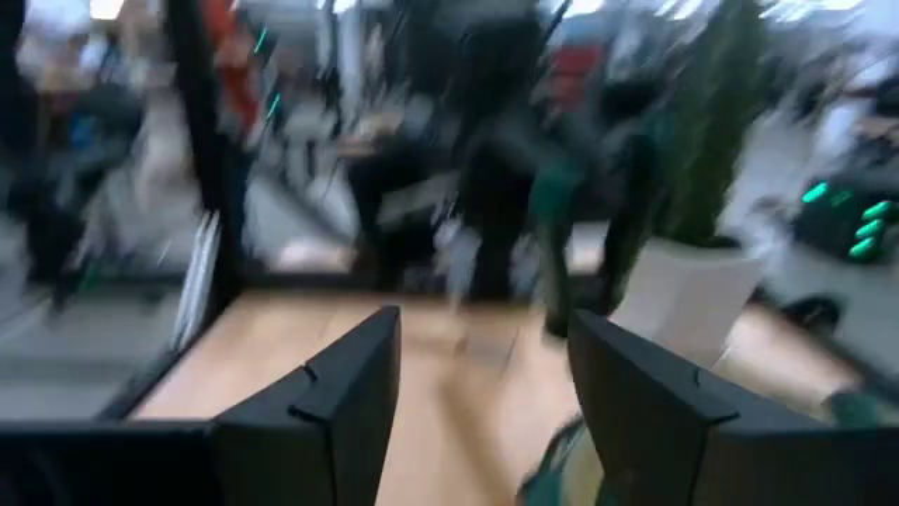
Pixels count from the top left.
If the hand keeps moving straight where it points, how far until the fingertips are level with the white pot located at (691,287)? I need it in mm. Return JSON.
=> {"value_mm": 278}
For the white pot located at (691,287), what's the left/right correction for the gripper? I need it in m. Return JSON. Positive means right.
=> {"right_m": 0.211}
